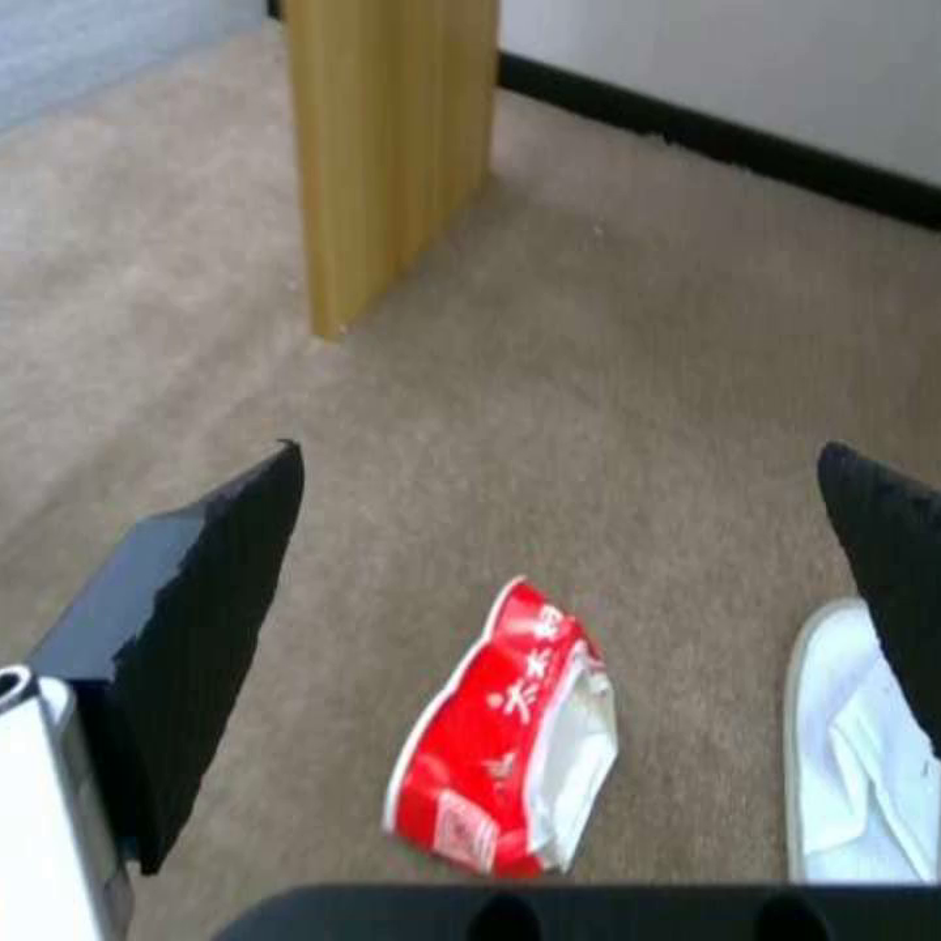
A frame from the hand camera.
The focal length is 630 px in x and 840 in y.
(1) Ignore everything else; how wide is the crushed red-white paper cup?
Solution: 10.8 centimetres
(2) How far from the camera would you say the crushed red-white paper cup is?
Solution: 36.0 centimetres
(3) In three-dimensional space, how far apart are the white slipper @ 867,782 and the crushed red-white paper cup @ 510,753?
Solution: 21.9 centimetres
